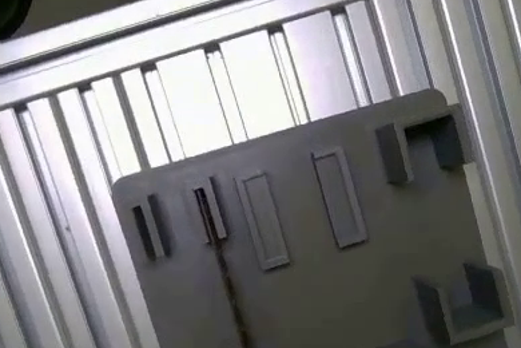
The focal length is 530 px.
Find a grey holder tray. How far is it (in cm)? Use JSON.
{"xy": [342, 214], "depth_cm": 31.1}
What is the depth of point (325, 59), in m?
0.32
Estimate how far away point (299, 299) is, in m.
0.32
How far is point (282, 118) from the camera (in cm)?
31.7
